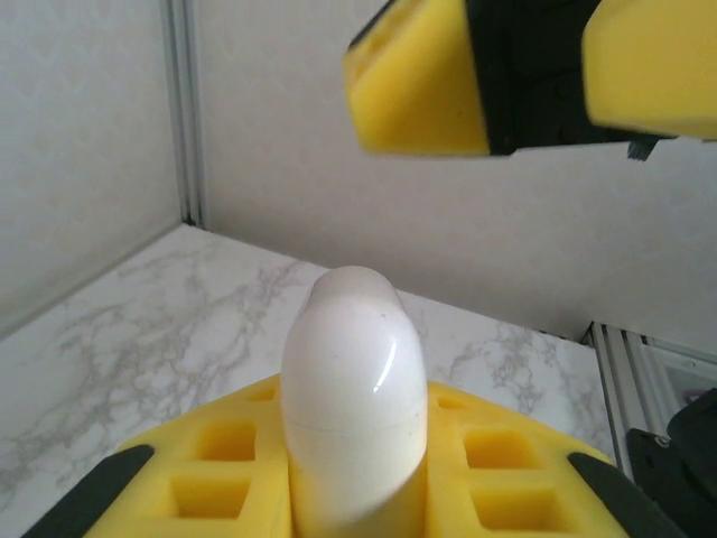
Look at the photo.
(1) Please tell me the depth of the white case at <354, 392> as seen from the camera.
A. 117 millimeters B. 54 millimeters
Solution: B
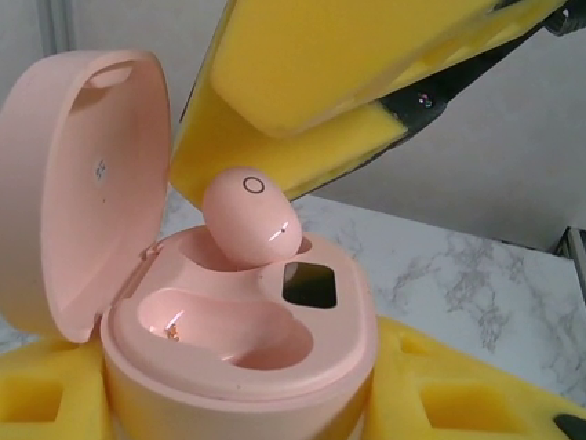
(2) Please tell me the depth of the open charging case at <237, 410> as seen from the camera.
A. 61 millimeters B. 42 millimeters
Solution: A
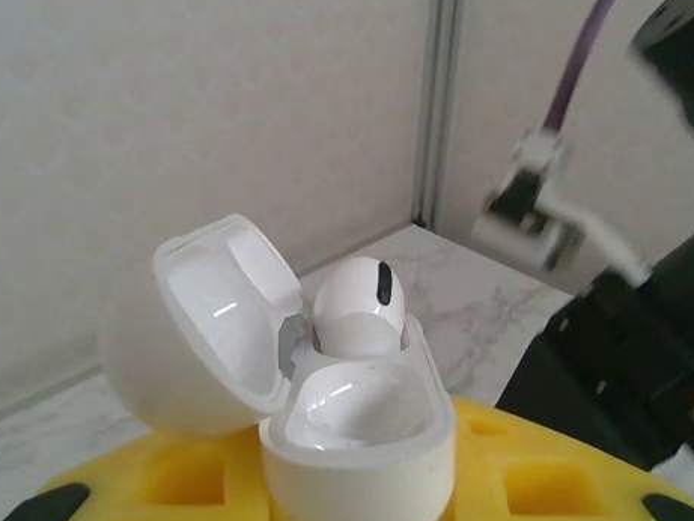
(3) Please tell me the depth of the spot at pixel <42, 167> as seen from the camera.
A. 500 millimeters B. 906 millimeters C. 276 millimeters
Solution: A
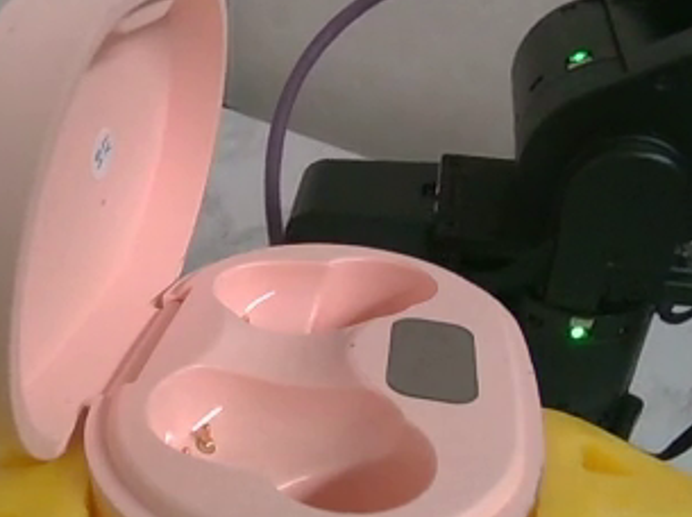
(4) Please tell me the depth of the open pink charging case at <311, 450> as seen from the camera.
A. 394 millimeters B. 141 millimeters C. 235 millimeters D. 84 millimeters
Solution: D
